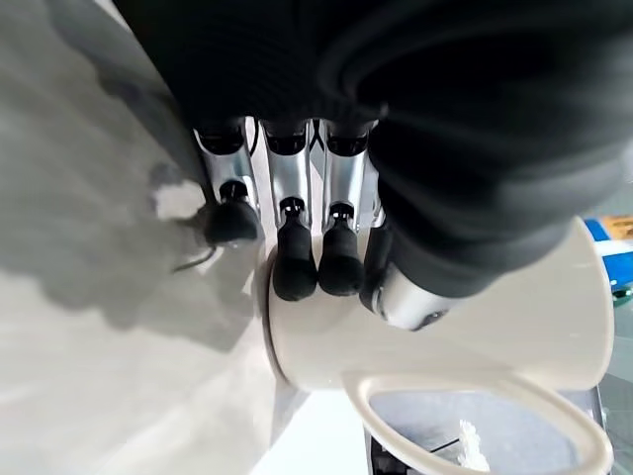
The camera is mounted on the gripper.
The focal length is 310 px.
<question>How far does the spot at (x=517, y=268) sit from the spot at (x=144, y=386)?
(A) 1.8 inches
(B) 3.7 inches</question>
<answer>(B) 3.7 inches</answer>
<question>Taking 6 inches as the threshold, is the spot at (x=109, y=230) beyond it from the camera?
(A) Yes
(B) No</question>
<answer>(B) No</answer>
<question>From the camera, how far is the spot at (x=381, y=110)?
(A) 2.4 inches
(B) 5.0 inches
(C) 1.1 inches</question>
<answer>(A) 2.4 inches</answer>
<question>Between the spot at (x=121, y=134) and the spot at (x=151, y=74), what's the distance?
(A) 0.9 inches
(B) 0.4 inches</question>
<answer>(A) 0.9 inches</answer>
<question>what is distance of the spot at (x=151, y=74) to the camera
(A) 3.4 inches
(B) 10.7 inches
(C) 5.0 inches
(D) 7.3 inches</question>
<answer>(A) 3.4 inches</answer>
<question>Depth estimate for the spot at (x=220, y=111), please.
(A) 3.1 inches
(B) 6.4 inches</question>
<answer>(A) 3.1 inches</answer>
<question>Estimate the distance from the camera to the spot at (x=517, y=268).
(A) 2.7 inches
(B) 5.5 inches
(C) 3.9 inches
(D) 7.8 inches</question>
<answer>(A) 2.7 inches</answer>
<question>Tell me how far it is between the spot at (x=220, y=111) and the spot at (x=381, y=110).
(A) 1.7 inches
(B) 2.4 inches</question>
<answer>(A) 1.7 inches</answer>
